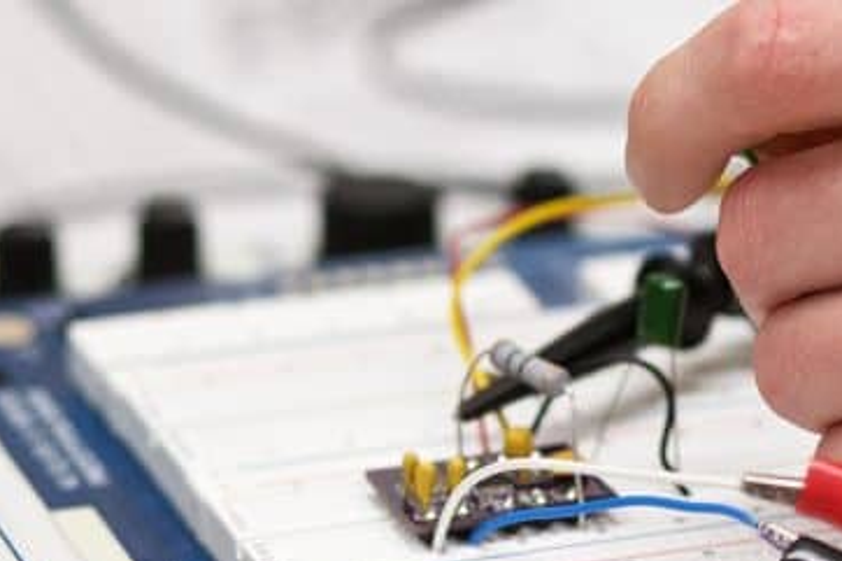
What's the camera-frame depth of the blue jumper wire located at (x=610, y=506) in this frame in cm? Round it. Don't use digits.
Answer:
seventy-one centimetres
